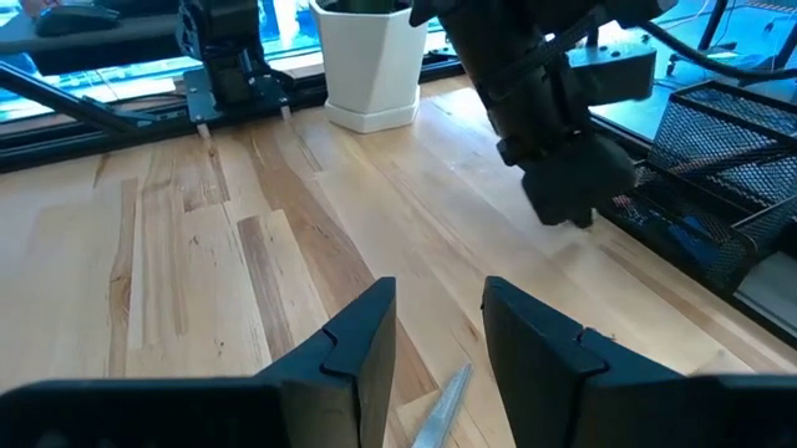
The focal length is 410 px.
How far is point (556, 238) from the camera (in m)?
0.349
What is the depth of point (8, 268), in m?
0.338
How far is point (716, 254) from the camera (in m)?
0.289
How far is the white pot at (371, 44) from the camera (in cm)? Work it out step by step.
Actual size ≈ 11.2 cm
Edges: (324, 65), (419, 74)
Size in the image = √((419 − 324)² + (74 − 65)²) = 95 px
Depth = focal length × actual size / size in the image = 410 × 11.2 / 95 = 48.3 cm
